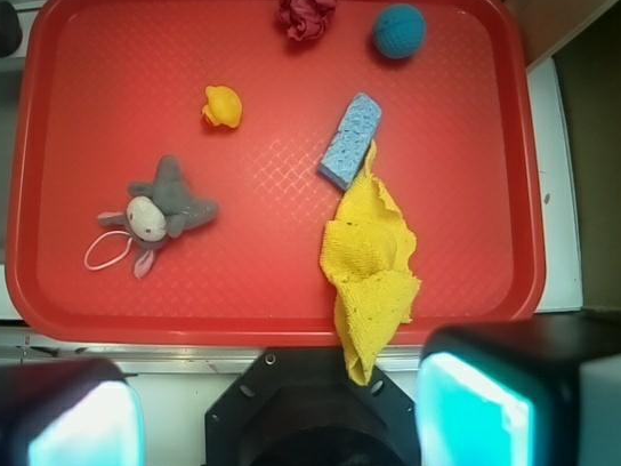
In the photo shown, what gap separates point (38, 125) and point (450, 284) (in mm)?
345

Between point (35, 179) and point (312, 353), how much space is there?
0.810ft

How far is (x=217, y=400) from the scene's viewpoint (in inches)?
10.23

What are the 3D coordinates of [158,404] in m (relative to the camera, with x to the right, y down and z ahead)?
(-0.112, 0.127, 0.266)

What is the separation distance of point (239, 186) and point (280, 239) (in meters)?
0.05

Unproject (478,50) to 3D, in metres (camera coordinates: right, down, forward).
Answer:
(0.145, -0.156, 0.322)

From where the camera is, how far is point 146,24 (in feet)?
0.95

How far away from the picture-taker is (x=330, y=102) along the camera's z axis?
0.30 meters

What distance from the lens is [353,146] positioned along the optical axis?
0.926ft

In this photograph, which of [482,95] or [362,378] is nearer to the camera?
[362,378]

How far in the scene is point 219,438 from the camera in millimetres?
257

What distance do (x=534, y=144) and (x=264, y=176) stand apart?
0.22 m

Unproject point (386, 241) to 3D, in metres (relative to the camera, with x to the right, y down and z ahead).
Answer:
(0.054, 0.006, 0.272)

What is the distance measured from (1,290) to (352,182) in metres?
0.28

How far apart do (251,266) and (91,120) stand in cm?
17.1

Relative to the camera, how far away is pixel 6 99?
0.28 metres

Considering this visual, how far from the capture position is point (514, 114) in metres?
0.31

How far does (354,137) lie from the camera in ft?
0.93

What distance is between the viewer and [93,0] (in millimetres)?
286
